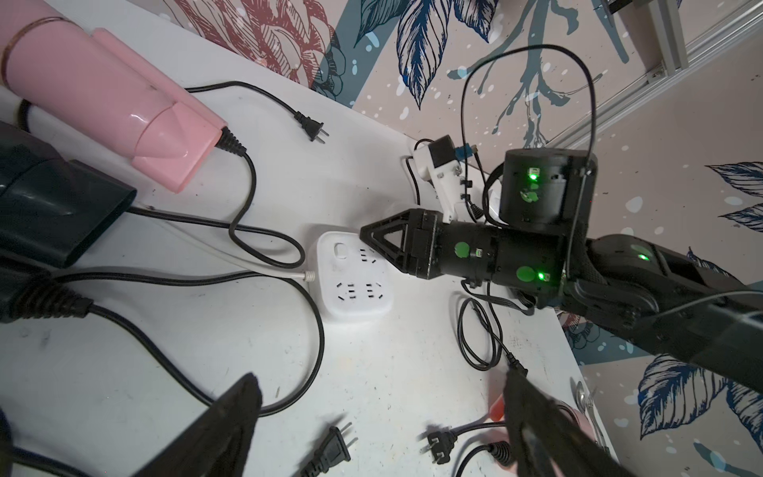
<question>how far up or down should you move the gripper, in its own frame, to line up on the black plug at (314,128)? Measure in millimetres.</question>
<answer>40 millimetres up</answer>
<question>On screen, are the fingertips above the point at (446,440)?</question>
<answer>Yes</answer>
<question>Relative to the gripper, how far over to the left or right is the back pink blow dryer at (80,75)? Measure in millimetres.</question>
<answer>220 millimetres to the left</answer>
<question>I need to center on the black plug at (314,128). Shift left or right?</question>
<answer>Left</answer>
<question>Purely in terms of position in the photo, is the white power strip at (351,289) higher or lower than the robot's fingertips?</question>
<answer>Higher</answer>
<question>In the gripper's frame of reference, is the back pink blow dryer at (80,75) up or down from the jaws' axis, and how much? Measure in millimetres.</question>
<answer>96 millimetres up</answer>
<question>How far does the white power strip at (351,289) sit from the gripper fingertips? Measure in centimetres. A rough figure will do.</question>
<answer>20 centimetres</answer>
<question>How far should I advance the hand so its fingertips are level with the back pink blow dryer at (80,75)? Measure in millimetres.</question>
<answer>162 millimetres</answer>
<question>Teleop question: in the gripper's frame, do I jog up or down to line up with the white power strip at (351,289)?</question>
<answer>Down</answer>
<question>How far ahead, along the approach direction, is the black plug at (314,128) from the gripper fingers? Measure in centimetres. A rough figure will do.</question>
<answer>35 centimetres</answer>
